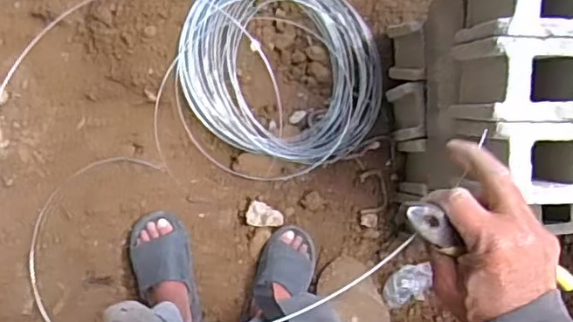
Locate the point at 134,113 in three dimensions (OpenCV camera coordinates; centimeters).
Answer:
(-31.8, -9.8, 130.4)

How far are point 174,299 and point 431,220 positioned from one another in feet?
2.901

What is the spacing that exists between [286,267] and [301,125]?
33.5 cm

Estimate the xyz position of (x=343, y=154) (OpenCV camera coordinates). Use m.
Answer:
(0.137, -0.014, 1.435)

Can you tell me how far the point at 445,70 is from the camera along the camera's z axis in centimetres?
117.8

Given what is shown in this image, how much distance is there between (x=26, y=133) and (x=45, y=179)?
0.112 m

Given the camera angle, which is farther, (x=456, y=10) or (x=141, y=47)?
(x=141, y=47)

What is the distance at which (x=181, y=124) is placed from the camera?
127.3 centimetres

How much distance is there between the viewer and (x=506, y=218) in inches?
17.06

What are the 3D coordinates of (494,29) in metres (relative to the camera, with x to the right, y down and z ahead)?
(0.308, -0.194, 0.890)

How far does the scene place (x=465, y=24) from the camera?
1.057 meters

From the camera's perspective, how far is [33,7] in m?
1.407

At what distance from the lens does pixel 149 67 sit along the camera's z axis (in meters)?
1.240

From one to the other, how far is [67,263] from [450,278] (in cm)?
106.7

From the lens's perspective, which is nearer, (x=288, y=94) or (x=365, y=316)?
(x=365, y=316)

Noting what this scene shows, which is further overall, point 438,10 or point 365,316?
point 365,316

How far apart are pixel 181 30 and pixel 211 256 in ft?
1.570

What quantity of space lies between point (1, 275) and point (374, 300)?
2.690 feet

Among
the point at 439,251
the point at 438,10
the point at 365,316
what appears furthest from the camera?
the point at 365,316

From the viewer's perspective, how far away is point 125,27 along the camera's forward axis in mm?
1256

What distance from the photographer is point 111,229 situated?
1306mm

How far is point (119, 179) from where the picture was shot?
1291 mm

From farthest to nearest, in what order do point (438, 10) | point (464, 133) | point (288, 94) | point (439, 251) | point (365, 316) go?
point (288, 94), point (365, 316), point (438, 10), point (464, 133), point (439, 251)
